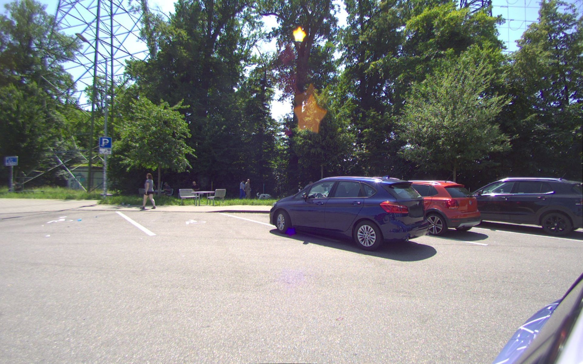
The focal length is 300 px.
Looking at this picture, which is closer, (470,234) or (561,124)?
(470,234)

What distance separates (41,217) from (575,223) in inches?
681

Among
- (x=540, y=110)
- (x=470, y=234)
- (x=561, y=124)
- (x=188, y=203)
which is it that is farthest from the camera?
(x=540, y=110)

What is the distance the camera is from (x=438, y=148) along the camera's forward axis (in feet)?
59.8

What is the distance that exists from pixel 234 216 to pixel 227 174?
54.5 feet

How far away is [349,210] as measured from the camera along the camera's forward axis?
6771 millimetres

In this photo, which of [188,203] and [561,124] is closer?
[188,203]

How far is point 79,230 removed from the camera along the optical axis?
8512 millimetres

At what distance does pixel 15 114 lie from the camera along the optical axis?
26393 mm

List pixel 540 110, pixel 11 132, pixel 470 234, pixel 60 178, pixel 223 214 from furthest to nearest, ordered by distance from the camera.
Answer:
1. pixel 60 178
2. pixel 11 132
3. pixel 540 110
4. pixel 223 214
5. pixel 470 234

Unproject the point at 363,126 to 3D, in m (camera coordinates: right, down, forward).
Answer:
(7.63, -5.07, 30.43)

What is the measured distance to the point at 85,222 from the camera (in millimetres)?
9970

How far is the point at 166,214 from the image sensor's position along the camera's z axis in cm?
1219

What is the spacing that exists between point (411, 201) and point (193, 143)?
22.9m

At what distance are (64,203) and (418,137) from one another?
20662mm

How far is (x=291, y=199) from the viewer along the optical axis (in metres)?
8.23

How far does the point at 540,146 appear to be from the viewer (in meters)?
18.8

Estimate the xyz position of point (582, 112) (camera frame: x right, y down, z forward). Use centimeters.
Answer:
(2065, -446, 2114)

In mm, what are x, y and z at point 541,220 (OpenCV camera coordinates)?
(7340, 1180, 8720)

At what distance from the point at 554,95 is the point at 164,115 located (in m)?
25.5

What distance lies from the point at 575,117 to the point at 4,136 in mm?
46746

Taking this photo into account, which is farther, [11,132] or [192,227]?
[11,132]

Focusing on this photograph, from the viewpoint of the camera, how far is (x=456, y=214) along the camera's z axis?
26.1ft
